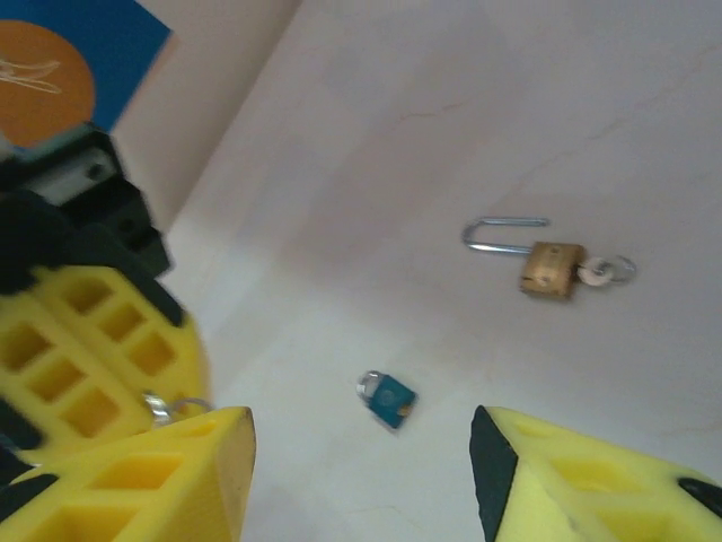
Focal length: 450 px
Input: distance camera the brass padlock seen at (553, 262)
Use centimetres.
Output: That's 23.2 cm.
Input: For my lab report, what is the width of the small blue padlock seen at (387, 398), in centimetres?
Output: About 2.4 cm.
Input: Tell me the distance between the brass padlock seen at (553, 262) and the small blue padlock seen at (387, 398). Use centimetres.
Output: It comes to 12.3 cm.
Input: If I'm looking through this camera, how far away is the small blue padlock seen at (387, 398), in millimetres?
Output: About 269 mm.
